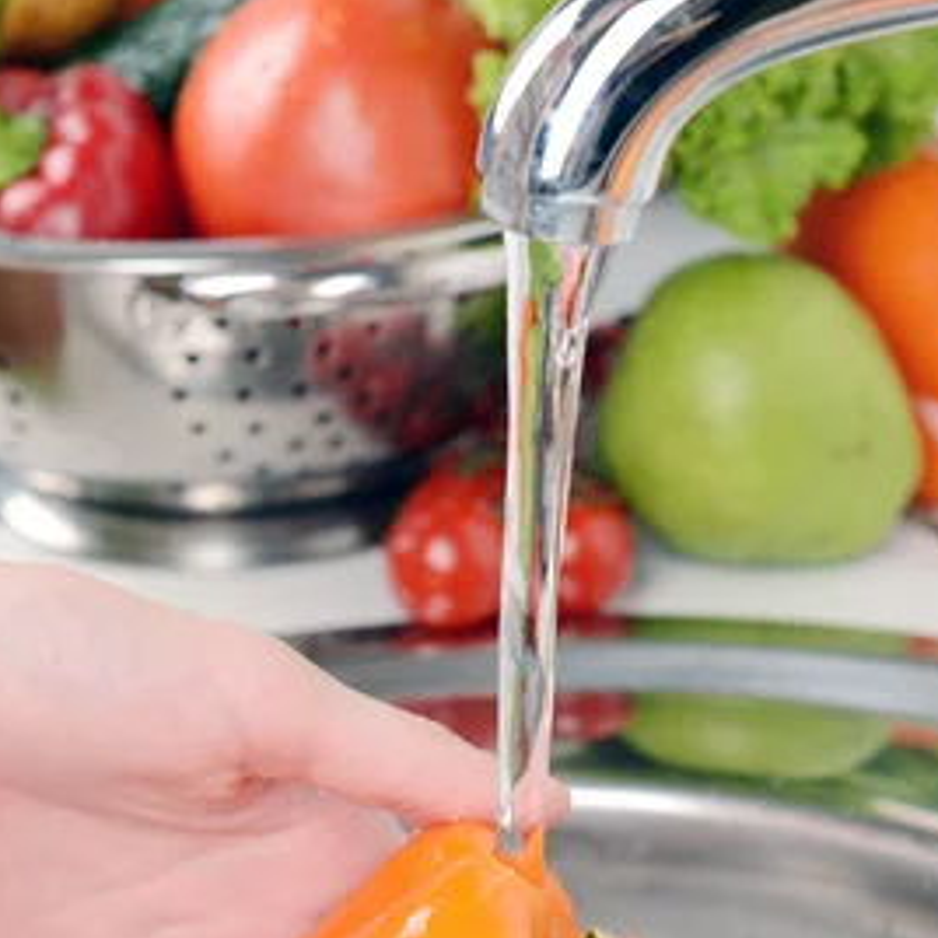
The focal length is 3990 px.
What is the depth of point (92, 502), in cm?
97.4
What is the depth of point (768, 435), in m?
0.917
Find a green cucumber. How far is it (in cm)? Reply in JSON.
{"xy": [208, 8], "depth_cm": 100.8}
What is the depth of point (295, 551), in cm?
96.6
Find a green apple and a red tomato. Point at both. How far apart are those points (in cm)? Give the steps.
Green apple: pixel (761, 418), depth ≈ 91.7 cm
Red tomato: pixel (330, 110), depth ≈ 93.6 cm
Offset across the image ≈ 12.4 cm
Depth offset = 93.6 − 91.7 = 1.9 cm
Straight-line distance = √(offset across the image² + depth offset²) = √(12.4² + 1.9²) = 12.5 cm
